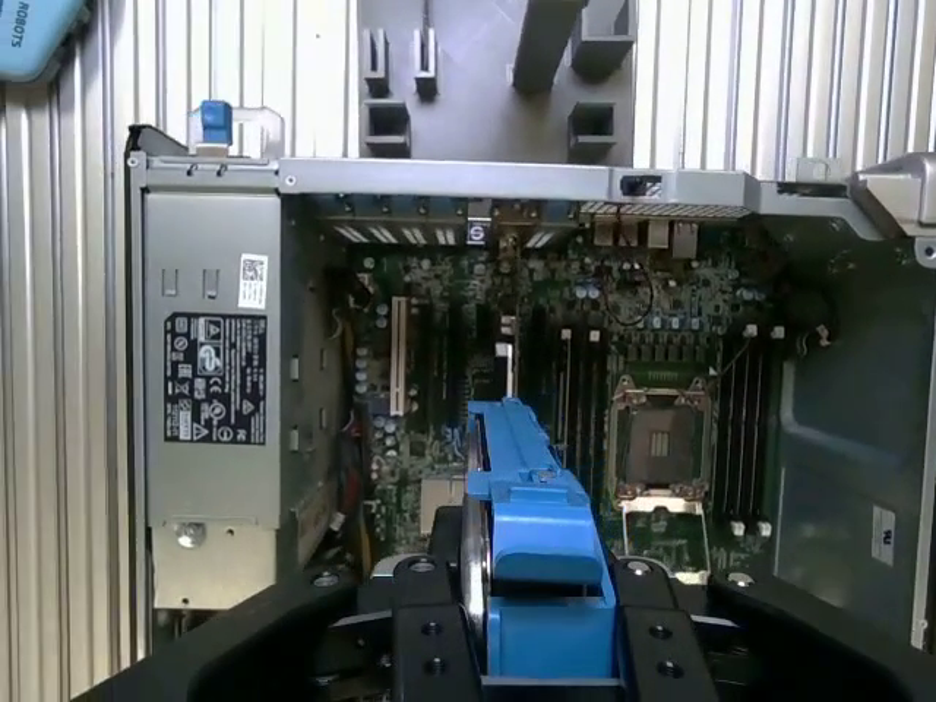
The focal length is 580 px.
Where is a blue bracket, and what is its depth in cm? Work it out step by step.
Location: (553, 632)
Opposite edges: (491, 545), (597, 532)
Span in the image = √((597 − 491)² + (545 − 532)²) = 107 px
Physical span ≈ 2.0 cm
Distance from the camera = focal length × physical span / span in the image = 580 × 2.0 / 107 = 10.8 cm
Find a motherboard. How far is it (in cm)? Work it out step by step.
Location: (638, 344)
Opposite edges: (352, 385), (767, 405)
Span in the image = √((767 − 352)² + (405 − 385)²) = 415 px
Physical span ≈ 30.8 cm
Distance from the camera = focal length × physical span / span in the image = 580 × 30.8 / 415 = 43.0 cm
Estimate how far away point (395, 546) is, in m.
0.43
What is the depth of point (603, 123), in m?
0.41
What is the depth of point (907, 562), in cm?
30.4
